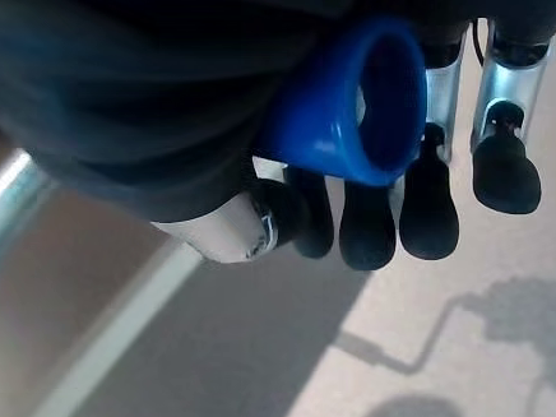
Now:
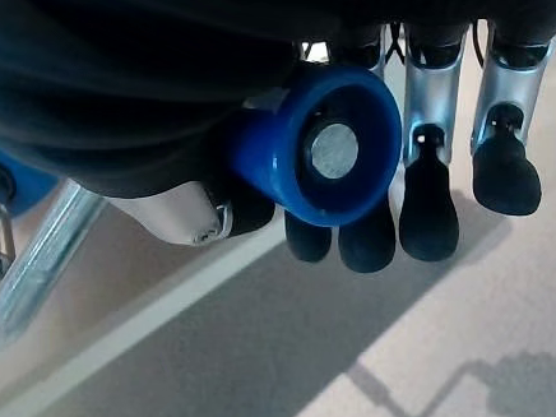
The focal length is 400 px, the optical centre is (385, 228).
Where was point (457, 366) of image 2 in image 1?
[444, 303]
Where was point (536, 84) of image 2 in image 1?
on the gripper
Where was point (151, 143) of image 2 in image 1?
on the gripper
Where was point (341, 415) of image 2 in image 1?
[341, 384]
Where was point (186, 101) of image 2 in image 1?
on the gripper
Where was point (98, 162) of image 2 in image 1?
on the gripper
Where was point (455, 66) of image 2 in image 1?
on the gripper
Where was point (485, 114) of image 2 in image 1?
on the gripper
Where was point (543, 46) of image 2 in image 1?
on the gripper
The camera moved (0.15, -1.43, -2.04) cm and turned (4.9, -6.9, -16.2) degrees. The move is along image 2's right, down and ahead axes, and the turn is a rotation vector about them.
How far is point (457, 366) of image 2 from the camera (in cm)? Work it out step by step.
Match in image 1: (444, 303)
Lens distortion: small
With the camera's turn undone = (444, 303) rotated by (-4.9, 6.9, 16.2) degrees = (466, 362)
Parallax in x = 466 - 457 = 9 px, too small to triangulate
Estimated depth ≈ 50.3 cm
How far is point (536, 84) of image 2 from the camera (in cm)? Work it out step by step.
Match in image 1: it moves with the camera, so can't triangulate
Estimated depth ≈ 12.4 cm
